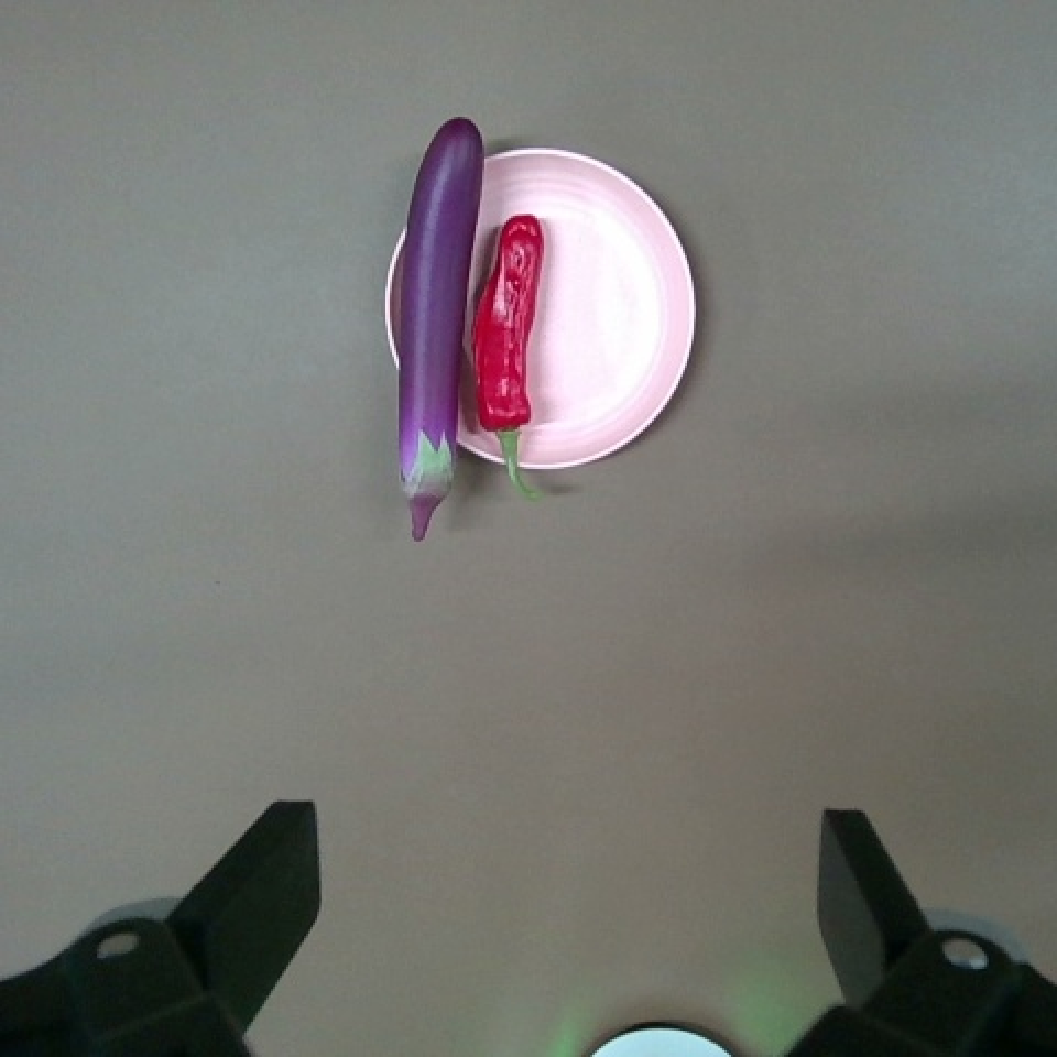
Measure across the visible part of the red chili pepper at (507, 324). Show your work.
Physical span ~ 14.5 cm
Opposite edges: (504, 451), (510, 218)
Apparent span = sqrt((510 - 504)**2 + (451 - 218)**2) = 233 px
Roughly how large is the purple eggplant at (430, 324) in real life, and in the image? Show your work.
Physical span ~ 24.4 cm
Opposite edges: (411, 527), (451, 119)
Apparent span = sqrt((451 - 411)**2 + (527 - 119)**2) = 410 px
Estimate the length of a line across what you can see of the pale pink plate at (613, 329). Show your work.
Physical span ~ 18.8 cm
Opposite edges: (536, 148), (629, 440)
Apparent span = sqrt((629 - 536)**2 + (440 - 148)**2) = 306 px
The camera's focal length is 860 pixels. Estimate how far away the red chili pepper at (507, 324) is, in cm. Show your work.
Distance = focal length * physical span / apparent span = 860 * 14.5 / 233 = 53.5 cm
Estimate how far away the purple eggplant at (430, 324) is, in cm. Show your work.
Distance = focal length * physical span / apparent span = 860 * 24.4 / 410 = 51.2 cm
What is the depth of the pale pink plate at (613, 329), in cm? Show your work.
Distance = focal length * physical span / apparent span = 860 * 18.8 / 306 = 52.8 cm
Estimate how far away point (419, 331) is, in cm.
51.1
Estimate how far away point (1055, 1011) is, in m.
0.102
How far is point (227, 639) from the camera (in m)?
0.625
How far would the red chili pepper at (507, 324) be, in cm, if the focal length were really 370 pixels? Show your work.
Distance = focal length * physical span / apparent span = 370 * 14.5 / 233 = 23.0 cm
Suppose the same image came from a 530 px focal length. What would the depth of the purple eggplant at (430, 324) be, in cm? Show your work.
Distance = focal length * physical span / apparent span = 530 * 24.4 / 410 = 31.5 cm
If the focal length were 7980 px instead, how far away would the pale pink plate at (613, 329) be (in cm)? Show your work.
Distance = focal length * physical span / apparent span = 7980 * 18.8 / 306 = 490.3 cm
